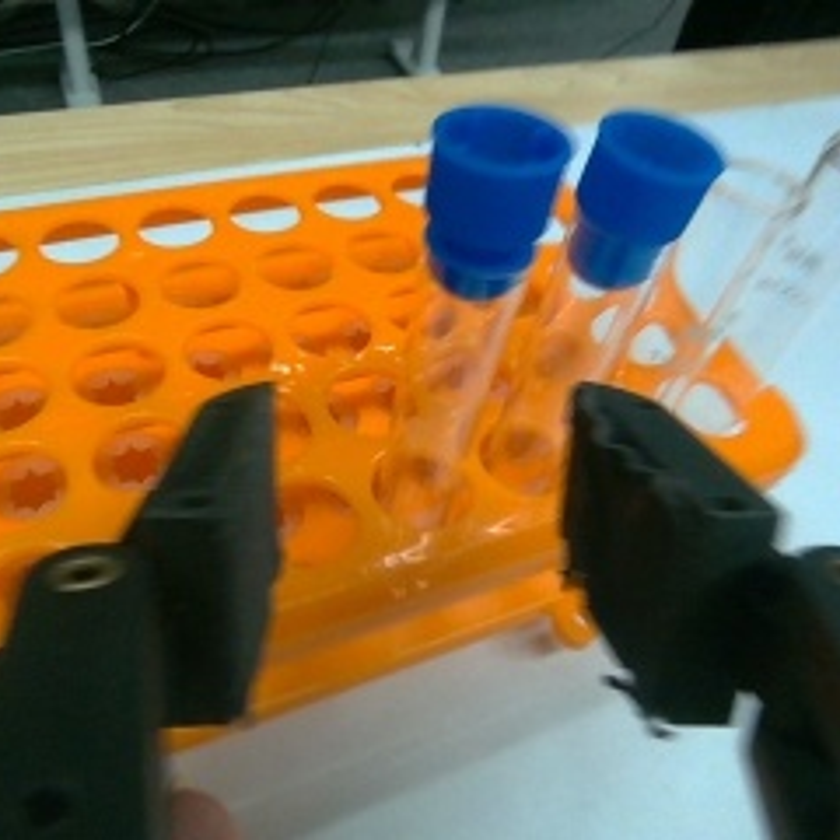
What would the blue cap near (498, 152) measure tip to tip?
[A] 4.8 centimeters
[B] 1.0 centimeters
[C] 0.5 centimeters
[D] 2.2 centimeters
[D] 2.2 centimeters

i need the depth for the blue cap near (498, 152)
[A] 18.3 centimeters
[B] 8.9 centimeters
[B] 8.9 centimeters

What does the blue cap near (498, 152) measure across (cm)?
1.5 centimeters

